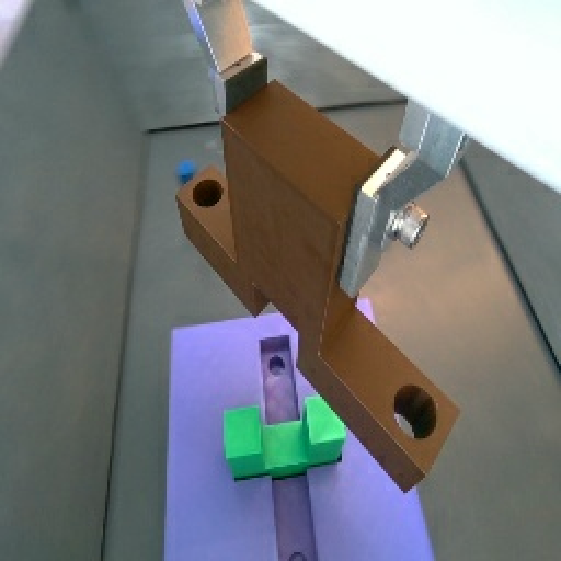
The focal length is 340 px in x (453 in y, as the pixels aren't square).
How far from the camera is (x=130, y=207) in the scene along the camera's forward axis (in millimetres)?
529

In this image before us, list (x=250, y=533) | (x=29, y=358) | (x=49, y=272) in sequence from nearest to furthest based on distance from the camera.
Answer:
(x=250, y=533) → (x=29, y=358) → (x=49, y=272)

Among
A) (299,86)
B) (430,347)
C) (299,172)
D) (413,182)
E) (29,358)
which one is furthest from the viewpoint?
(299,86)

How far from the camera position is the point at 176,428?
1.120 ft

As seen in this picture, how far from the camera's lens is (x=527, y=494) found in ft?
1.168

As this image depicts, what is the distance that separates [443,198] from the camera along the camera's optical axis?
0.542 metres

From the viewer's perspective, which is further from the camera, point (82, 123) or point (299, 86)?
point (299, 86)

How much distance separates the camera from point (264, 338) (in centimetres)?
38.3

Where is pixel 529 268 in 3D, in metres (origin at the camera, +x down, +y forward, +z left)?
(-0.015, 0.455, -0.342)

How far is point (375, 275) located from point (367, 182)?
0.385m

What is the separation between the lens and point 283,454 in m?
0.319

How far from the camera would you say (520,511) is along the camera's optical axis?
35.0 cm

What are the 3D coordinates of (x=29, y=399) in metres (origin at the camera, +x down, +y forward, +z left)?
(0.087, 0.336, 0.242)

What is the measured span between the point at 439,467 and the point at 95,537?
36.1cm

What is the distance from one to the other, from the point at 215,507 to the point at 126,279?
27.5 centimetres

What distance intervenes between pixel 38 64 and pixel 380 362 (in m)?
0.563

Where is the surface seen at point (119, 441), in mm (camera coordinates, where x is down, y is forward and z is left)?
(137, 391, 177)

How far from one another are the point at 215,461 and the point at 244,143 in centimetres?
25.7

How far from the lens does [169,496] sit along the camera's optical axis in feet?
1.031

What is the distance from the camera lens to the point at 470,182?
556 millimetres

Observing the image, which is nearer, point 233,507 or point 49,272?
point 233,507

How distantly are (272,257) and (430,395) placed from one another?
9.5 cm

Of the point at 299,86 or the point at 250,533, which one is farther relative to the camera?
the point at 299,86
